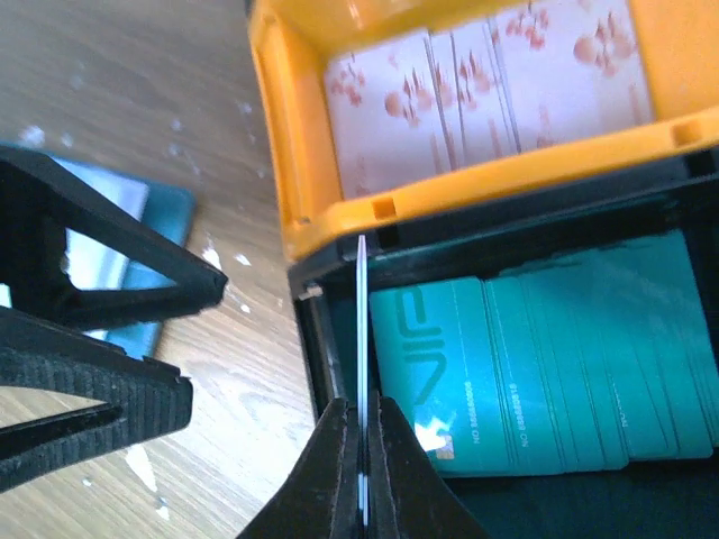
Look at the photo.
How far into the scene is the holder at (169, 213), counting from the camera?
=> 24.5 cm, roughly.
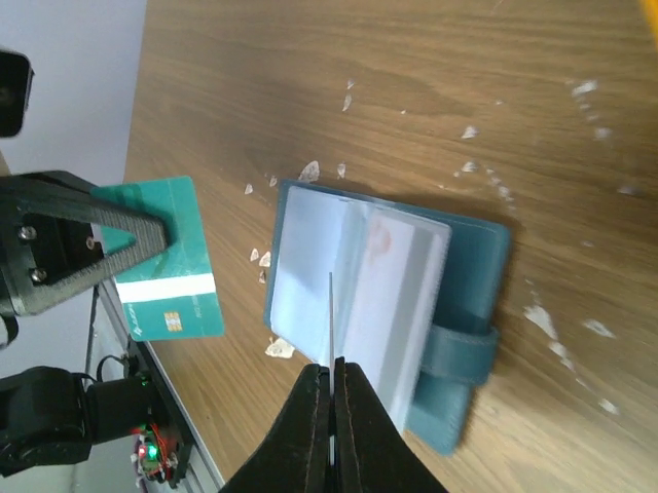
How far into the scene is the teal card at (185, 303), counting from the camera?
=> 20.8 cm, roughly.
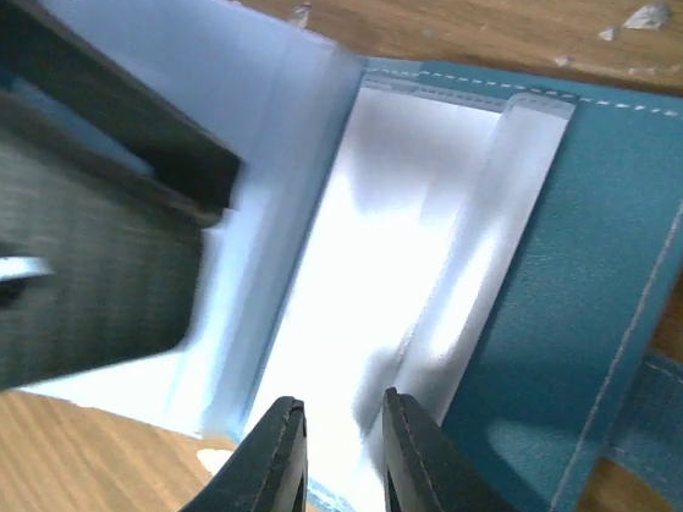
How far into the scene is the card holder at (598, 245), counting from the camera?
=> 8.8 cm, roughly.
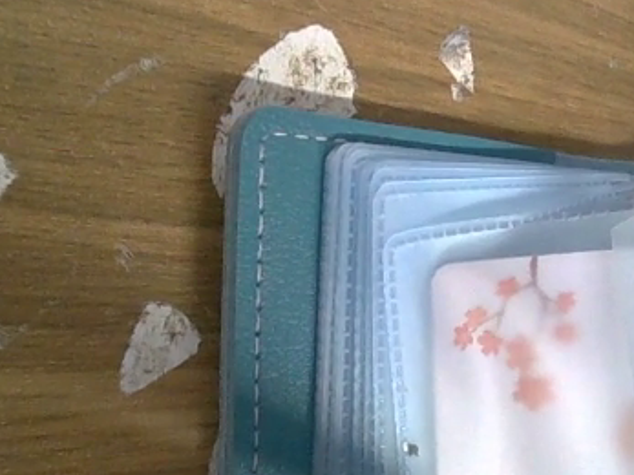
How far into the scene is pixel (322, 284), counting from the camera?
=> 9.1 cm, roughly.
